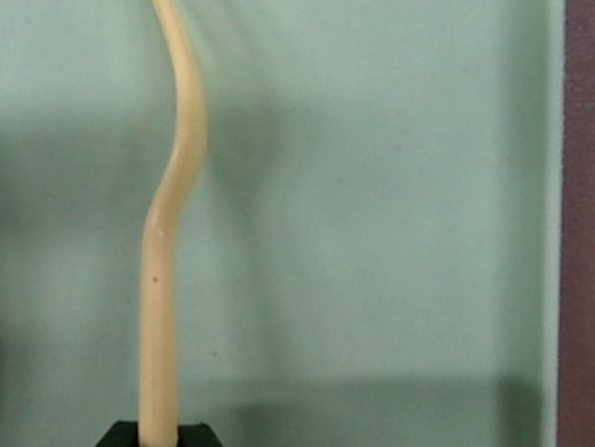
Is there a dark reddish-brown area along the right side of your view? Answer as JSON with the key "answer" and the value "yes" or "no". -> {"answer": "yes"}
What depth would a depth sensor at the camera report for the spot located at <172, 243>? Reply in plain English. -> The spot located at <172, 243> is at a depth of 15.9 cm.
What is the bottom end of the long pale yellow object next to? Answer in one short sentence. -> Its bottom end is between two black pieces that look like your gripper's jaws.
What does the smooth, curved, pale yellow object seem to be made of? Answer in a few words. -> Probably plastic
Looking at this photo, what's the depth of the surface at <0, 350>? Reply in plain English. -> Along the camera's viewing axis, the surface at <0, 350> is 17.8 cm out.
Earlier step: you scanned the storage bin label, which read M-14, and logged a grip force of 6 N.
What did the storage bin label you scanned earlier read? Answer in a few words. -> M-14
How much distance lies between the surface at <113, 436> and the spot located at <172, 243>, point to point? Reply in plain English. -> The surface at <113, 436> and the spot located at <172, 243> sit about 4.1 cm from each other.
